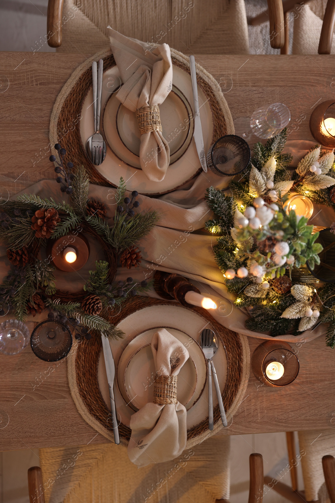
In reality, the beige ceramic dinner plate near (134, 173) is 11 in wide.
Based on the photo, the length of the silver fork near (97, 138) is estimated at 8 in.
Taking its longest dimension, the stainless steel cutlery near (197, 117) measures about 10 in.
